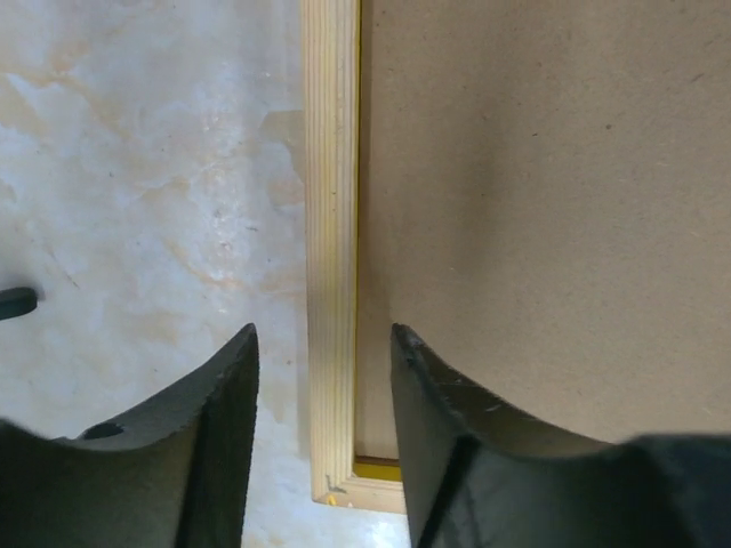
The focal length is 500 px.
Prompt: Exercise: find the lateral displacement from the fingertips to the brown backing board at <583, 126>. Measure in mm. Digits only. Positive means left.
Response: -73

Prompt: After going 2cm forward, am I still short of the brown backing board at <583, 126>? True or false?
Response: True

